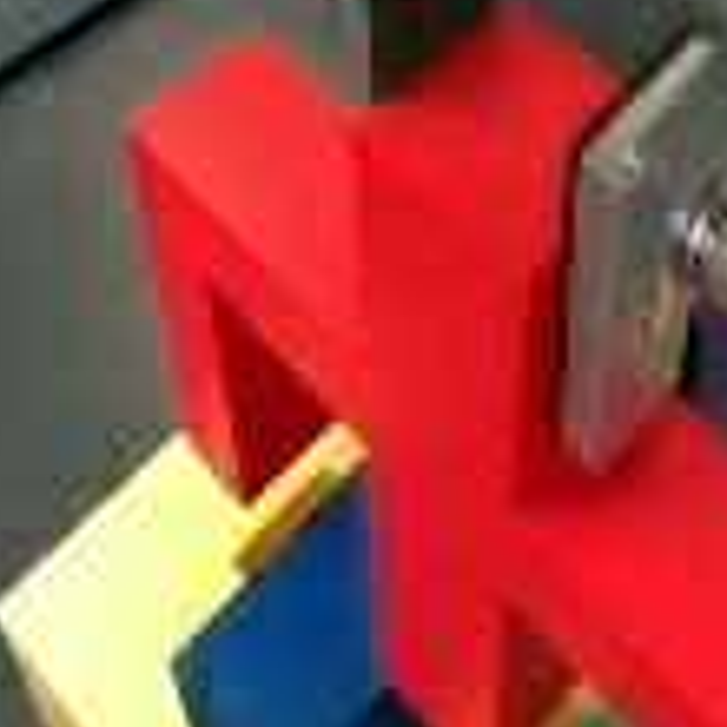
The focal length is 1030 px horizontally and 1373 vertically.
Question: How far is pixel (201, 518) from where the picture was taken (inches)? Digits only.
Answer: 10.5

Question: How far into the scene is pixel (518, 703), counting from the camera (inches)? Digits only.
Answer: 7.2

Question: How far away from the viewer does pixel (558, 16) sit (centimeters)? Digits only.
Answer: 45.7

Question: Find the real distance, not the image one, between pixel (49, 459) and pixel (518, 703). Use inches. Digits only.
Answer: 8.7

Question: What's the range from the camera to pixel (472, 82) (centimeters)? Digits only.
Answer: 14.3

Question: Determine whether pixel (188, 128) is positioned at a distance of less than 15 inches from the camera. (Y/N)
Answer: Y

